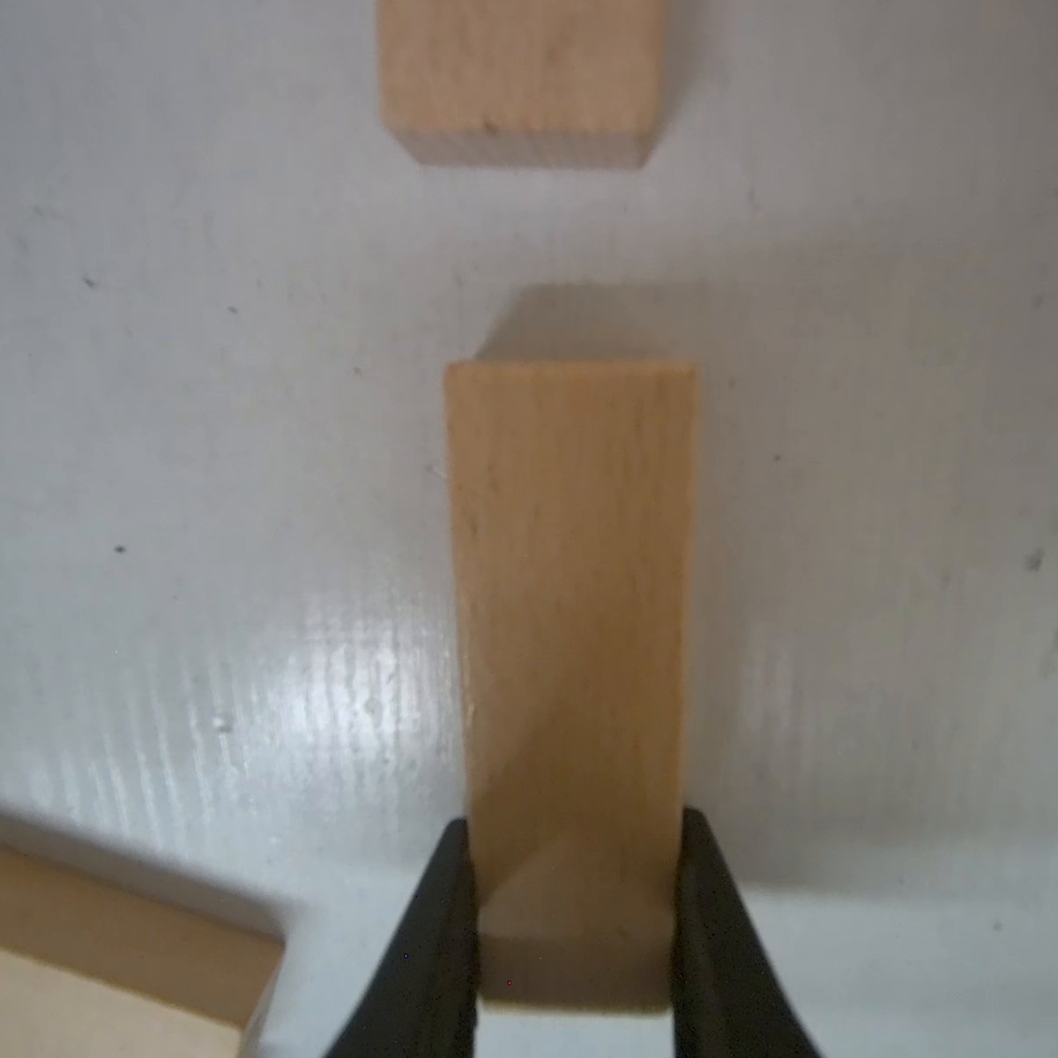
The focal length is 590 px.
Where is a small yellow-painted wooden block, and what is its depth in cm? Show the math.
Position in the image: (515, 82)
Endpoints: (381, 83), (661, 83)
Size in pixels = 661 − 381 = 280 px
Actual size ≈ 3.0 cm
Distance = focal length × actual size ÷ size in pixels = 590 × 3.0 ÷ 280 = 6.3 cm
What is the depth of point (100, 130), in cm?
7.8
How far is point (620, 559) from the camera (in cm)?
7.1
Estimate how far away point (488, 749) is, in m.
0.08
